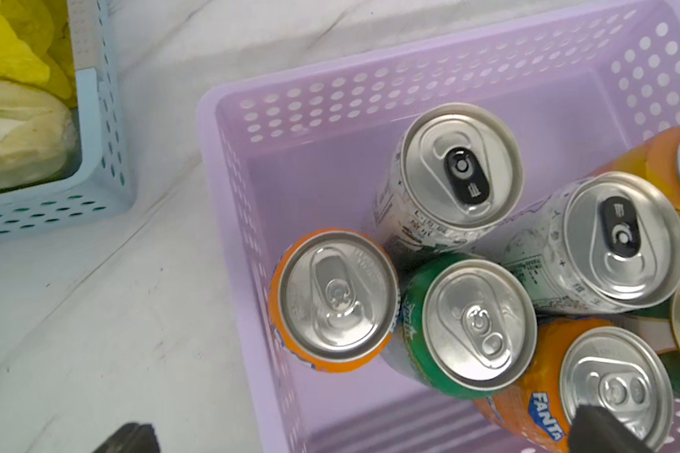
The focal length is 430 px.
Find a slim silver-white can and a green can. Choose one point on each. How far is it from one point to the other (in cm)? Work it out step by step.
Slim silver-white can: at (455, 178), depth ≈ 18.1 cm
Green can: at (460, 345), depth ≈ 19.0 cm
Gap in the image plane ≈ 6.9 cm
Depth gap = 19.0 - 18.1 = 0.9 cm
Straight-line distance = √(gap in the image plane² + depth gap²) = √(6.9² + 0.9²) = 7.0 cm
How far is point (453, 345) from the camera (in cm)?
19.0
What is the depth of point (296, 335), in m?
0.186
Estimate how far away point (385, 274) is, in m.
0.193
